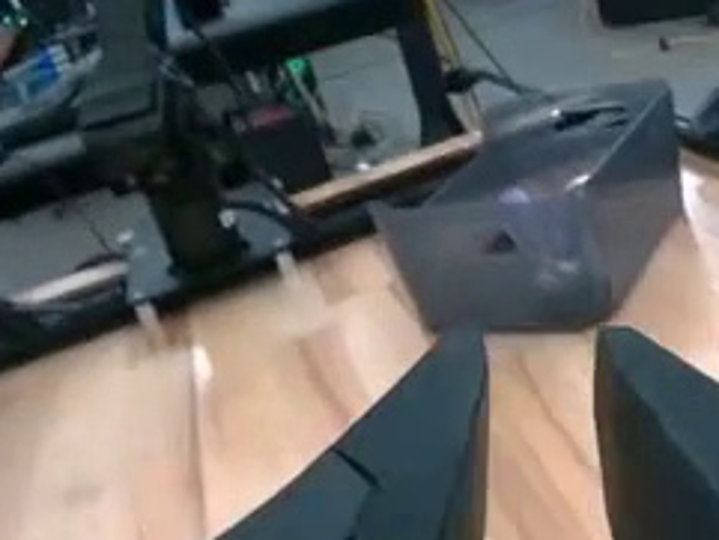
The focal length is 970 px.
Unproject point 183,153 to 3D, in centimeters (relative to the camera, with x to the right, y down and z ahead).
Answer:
(-12.5, -8.5, 71.2)

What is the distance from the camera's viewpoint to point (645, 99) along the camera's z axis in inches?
25.46

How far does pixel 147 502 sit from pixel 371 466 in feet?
1.492

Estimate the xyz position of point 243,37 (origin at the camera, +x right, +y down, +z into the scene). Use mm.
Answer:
(-136, -276, 1149)

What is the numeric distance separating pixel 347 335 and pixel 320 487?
0.534 meters

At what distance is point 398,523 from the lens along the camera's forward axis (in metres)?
0.065

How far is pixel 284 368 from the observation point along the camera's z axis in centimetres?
59.2

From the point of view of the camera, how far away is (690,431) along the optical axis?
8.1cm

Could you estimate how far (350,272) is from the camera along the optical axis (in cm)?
69.6

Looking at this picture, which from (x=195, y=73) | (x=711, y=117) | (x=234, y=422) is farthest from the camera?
(x=195, y=73)

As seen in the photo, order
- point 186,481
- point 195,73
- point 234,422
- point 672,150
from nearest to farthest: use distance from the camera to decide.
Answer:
point 186,481 < point 234,422 < point 672,150 < point 195,73

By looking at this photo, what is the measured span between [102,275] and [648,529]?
2.670ft

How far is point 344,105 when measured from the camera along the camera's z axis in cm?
382.9

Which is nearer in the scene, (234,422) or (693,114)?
(234,422)

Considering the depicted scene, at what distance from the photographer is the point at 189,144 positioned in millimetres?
713

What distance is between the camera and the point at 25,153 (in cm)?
118.0

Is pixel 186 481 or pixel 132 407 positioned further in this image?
pixel 132 407

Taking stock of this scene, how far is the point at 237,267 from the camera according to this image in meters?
0.732

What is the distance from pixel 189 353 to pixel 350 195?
219 millimetres

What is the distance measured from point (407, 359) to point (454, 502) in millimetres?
480

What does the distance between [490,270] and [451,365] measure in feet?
1.434

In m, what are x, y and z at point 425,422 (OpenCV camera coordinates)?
(0.006, 0.012, 0.081)
